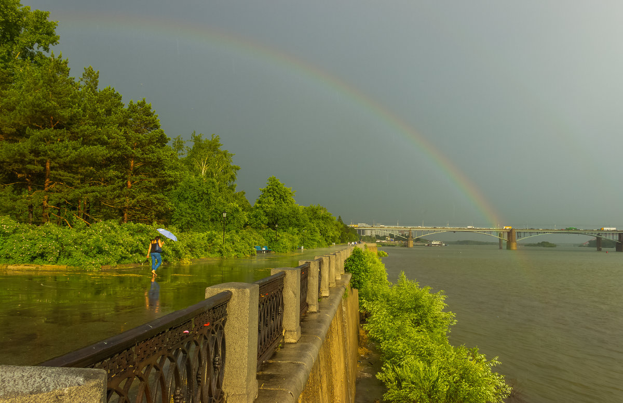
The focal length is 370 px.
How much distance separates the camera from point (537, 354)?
1573cm

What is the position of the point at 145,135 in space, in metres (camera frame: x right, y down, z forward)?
(-11.99, -4.75, 26.44)

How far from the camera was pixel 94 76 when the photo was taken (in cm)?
3638

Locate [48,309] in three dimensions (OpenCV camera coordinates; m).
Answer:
(-5.81, 2.38, 8.11)

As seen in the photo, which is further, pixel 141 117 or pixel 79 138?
pixel 141 117

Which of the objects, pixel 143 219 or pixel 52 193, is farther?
pixel 143 219

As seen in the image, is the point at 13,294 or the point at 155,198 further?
the point at 155,198

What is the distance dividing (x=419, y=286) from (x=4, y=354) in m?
32.9

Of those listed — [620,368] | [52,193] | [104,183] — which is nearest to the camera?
[620,368]

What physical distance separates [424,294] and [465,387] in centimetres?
531

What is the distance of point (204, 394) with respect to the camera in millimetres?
2850

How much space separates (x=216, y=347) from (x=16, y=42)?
3854 centimetres

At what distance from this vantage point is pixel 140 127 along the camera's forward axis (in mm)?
29125

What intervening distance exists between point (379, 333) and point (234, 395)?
10.7 meters

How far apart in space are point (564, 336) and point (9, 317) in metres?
22.7

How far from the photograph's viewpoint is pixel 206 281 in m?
14.2

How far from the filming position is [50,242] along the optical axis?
15711mm

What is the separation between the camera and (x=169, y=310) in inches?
322

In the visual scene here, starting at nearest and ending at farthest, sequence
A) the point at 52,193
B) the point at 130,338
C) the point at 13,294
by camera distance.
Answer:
the point at 130,338 < the point at 13,294 < the point at 52,193

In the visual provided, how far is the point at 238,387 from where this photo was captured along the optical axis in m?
3.29

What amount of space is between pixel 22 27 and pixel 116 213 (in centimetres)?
1821

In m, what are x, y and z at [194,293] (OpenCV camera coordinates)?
(-3.45, 2.71, 10.82)

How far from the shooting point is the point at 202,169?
5094 centimetres
